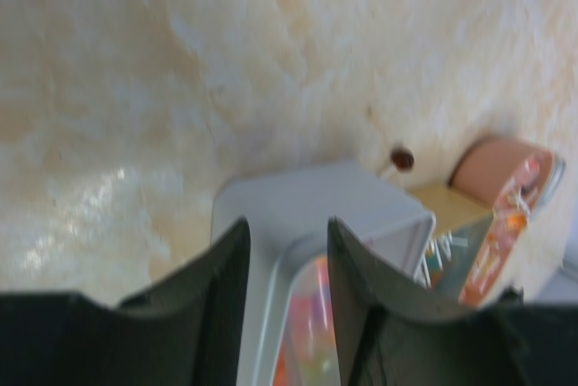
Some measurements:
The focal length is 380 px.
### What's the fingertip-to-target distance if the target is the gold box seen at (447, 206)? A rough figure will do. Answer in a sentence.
I'd put it at 177 mm.

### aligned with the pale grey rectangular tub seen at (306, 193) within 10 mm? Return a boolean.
false

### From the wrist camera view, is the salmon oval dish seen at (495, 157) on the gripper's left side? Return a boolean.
false

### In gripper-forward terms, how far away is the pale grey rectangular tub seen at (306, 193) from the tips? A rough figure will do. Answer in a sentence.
I'd say 36 mm.

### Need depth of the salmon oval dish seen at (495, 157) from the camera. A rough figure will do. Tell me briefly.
Maybe 307 mm.

